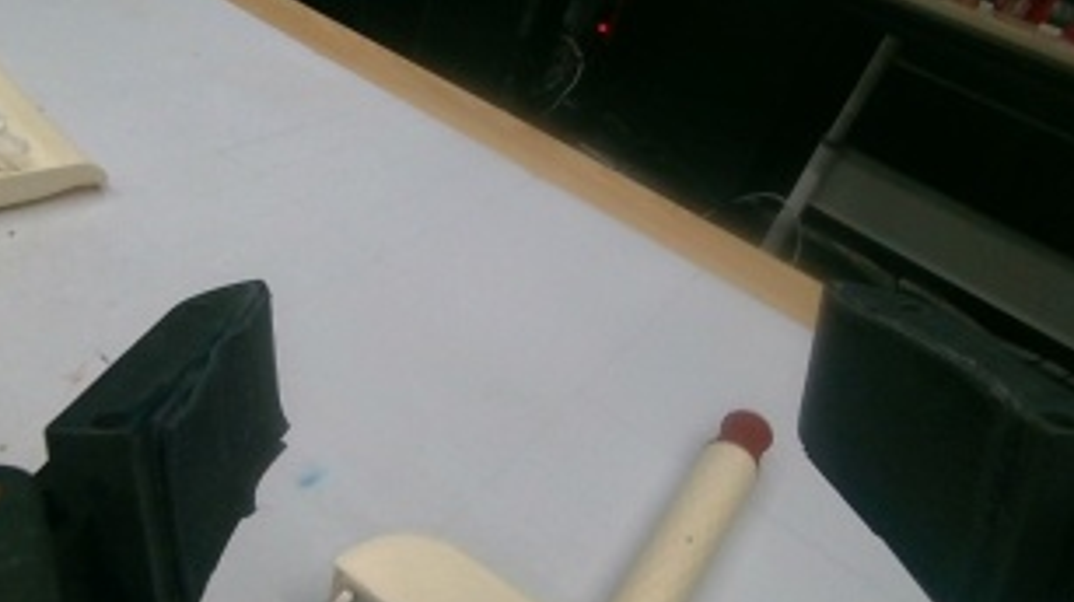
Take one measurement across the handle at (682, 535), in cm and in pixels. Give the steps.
True span ≈ 2.2 cm
Edge pixels: (658, 522), (716, 555)
Span in pixels = √((716 − 658)² + (555 − 522)²) = 67 px
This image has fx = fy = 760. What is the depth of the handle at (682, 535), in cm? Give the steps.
Depth = focal length × true span / span in pixels = 760 × 2.2 / 67 = 25.0 cm
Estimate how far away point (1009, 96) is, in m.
1.377
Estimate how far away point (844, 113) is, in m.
1.528
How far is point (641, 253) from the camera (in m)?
0.447
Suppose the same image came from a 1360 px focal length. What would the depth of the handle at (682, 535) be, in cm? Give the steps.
Depth = focal length × true span / span in pixels = 1360 × 2.2 / 67 = 44.7 cm
